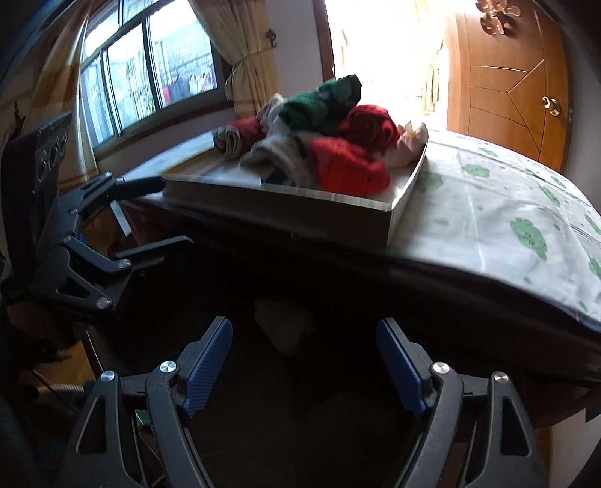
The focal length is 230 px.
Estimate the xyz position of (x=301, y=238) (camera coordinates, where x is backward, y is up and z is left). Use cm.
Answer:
(-17.1, 1.5, 0.2)

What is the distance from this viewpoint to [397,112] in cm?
223.1

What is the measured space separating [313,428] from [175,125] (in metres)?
1.61

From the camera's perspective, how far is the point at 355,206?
0.13 meters

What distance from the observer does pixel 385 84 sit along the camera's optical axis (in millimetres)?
2044

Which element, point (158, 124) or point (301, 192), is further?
point (158, 124)

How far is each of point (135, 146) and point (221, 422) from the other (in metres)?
1.85

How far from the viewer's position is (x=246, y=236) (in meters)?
0.21

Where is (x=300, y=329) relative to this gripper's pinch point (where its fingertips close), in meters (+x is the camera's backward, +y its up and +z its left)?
(-0.091, -0.033, 0.004)

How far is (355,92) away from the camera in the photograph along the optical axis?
23.3 cm

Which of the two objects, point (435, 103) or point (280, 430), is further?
point (435, 103)

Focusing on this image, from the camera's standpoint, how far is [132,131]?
118.8 centimetres

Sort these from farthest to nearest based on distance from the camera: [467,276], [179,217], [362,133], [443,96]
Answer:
[443,96] → [179,217] → [362,133] → [467,276]

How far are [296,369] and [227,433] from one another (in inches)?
3.86

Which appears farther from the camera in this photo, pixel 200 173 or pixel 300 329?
pixel 200 173

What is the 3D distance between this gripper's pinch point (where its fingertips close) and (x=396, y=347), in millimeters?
57

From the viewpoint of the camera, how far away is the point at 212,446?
15.2 cm

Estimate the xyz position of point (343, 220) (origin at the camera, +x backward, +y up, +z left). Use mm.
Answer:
(-143, 24, -25)

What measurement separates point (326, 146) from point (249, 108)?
107.7 cm

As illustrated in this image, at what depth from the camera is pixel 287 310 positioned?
23.4cm

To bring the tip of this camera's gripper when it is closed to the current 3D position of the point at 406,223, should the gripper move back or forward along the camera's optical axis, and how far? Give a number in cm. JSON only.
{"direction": "forward", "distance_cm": 2.5}

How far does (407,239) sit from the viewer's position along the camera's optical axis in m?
0.14

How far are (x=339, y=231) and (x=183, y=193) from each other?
0.634 ft

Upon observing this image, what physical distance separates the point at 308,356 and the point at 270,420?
7.6 centimetres

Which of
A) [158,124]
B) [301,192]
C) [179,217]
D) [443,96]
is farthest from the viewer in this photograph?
[443,96]

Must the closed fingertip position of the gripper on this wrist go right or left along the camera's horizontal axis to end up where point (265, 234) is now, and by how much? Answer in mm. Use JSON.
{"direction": "left", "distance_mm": 33}

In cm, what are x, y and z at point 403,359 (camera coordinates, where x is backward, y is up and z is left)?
(-7.8, -3.9, -3.9)
